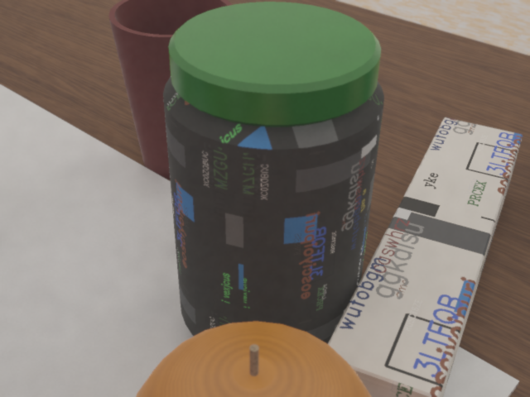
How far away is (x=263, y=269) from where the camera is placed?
0.250 metres

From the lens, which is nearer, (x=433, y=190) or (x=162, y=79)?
(x=433, y=190)

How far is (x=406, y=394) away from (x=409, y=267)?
0.203 ft

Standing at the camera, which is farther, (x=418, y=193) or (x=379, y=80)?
(x=379, y=80)

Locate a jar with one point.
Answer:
[272, 163]

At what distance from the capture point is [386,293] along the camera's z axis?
0.274 metres

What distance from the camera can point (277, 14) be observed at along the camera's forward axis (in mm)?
257

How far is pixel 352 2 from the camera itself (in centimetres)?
311.6

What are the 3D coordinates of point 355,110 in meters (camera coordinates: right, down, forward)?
(0.030, -0.029, 0.231)

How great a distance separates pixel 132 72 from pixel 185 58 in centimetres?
14.3

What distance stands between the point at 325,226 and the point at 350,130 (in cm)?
3.7

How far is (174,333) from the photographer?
0.994 ft

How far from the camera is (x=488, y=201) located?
12.77 inches

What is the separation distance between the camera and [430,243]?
29.9 centimetres

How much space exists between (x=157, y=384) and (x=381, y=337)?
9.1 centimetres

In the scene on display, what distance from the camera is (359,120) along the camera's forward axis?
0.231 metres

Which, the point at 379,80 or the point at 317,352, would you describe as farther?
the point at 379,80

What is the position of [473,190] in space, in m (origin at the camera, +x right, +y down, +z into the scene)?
(0.099, -0.004, 0.331)
